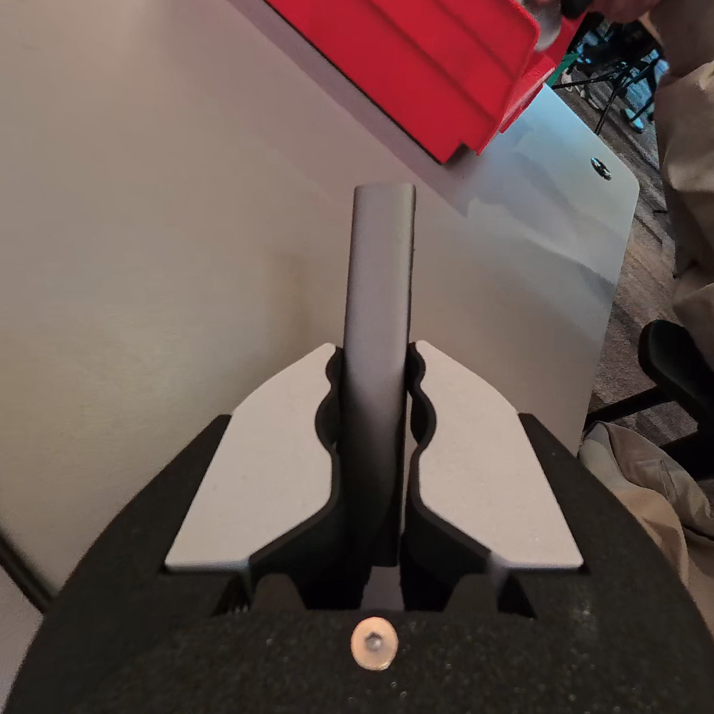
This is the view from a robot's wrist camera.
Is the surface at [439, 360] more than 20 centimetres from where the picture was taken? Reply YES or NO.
NO
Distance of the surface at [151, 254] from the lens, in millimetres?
The surface at [151, 254] sits about 182 millimetres away.
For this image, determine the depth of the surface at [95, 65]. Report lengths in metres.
I'd say 0.216 metres.
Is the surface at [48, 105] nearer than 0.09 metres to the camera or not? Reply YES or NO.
NO
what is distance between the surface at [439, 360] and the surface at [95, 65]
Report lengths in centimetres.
Straight line: 24.2 centimetres.
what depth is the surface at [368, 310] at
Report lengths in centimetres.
It's 12.4 centimetres away.
